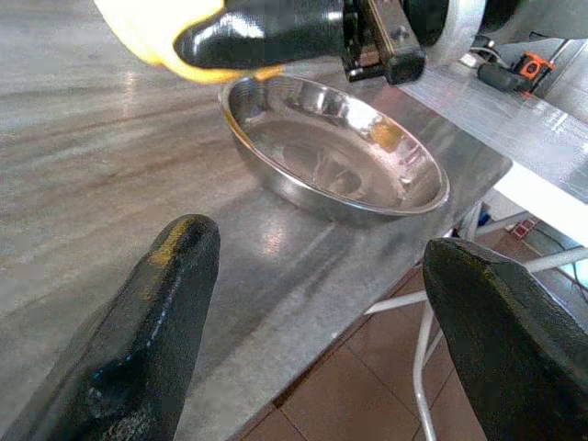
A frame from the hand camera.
Please determine whether the yellow dish at x=152, y=31 is closer to the camera than point x=388, y=242. (Y/N) Answer: Y
What's the distance between point x=437, y=310 and the yellow dish at x=152, y=31? Report lengths in centimeters. Answer: about 15 cm
Relative to the camera, is point x=106, y=284 nearer than point x=344, y=151? (Y/N) Answer: Y
In this picture, how far from the camera is point x=539, y=347? Report lengths in centimeters. Answer: about 6 cm
